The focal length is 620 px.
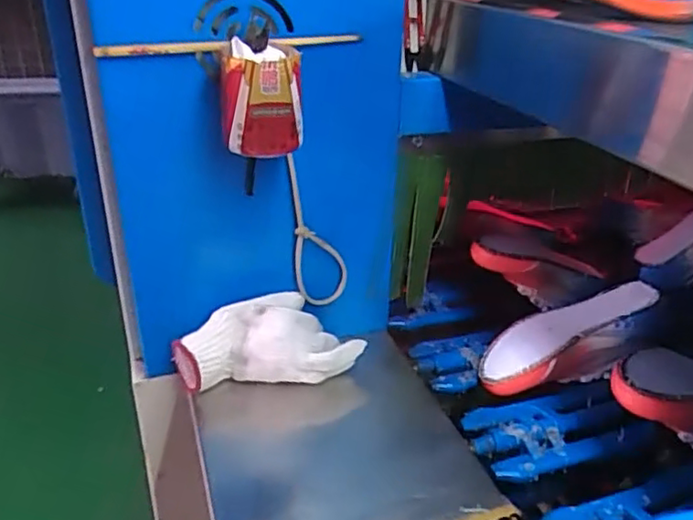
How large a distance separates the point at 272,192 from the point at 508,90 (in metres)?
0.26

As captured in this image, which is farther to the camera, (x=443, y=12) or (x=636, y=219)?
(x=636, y=219)

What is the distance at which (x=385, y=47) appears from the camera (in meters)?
0.63

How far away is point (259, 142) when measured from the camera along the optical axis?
53.3 centimetres

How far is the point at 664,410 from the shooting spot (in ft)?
1.74

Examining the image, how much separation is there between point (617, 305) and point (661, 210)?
38.4 cm

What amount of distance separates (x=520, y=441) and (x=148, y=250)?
43.2cm

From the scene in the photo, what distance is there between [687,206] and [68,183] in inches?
94.04

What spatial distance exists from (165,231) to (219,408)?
0.637ft

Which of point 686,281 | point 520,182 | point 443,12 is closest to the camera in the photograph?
point 443,12

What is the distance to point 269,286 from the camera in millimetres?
696

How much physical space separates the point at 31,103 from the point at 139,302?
222.2 centimetres

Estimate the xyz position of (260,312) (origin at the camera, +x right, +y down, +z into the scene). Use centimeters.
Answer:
(-8.7, 5.2, 64.6)

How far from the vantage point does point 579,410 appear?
2.215 ft

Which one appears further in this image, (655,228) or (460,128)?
(655,228)

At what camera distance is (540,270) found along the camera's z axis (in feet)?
2.65

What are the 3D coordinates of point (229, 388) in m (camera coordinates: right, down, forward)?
(-0.120, 0.134, 0.666)

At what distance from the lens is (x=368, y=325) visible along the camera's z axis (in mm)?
744

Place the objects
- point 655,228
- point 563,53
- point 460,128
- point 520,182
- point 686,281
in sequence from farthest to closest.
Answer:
1. point 655,228
2. point 686,281
3. point 520,182
4. point 460,128
5. point 563,53

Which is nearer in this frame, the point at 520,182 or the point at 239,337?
the point at 239,337

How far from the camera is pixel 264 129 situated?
527 mm

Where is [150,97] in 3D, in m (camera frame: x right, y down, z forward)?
(-0.174, -0.146, 0.568)

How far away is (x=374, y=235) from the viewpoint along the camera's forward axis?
0.73 m
